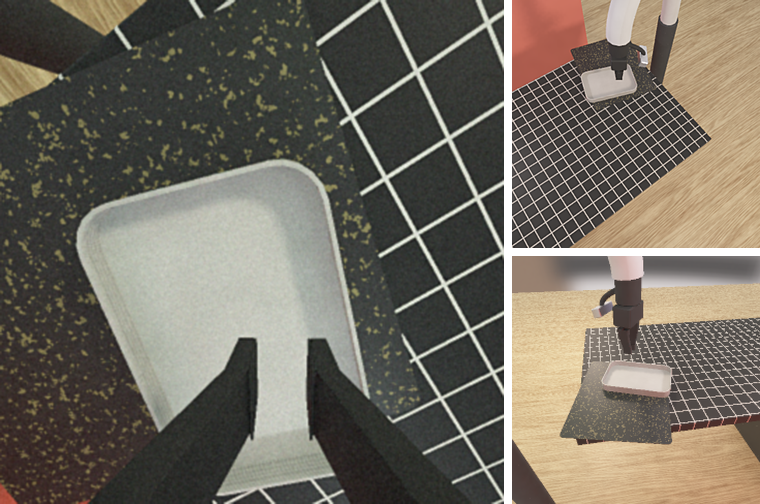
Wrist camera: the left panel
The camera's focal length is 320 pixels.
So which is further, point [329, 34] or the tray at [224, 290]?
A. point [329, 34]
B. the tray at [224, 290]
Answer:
B
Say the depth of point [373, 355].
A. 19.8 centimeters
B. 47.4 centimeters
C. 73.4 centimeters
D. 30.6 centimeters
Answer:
A
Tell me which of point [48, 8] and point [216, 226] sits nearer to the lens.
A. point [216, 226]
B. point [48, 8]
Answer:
A
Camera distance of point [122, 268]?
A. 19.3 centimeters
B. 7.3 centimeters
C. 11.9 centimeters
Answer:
A
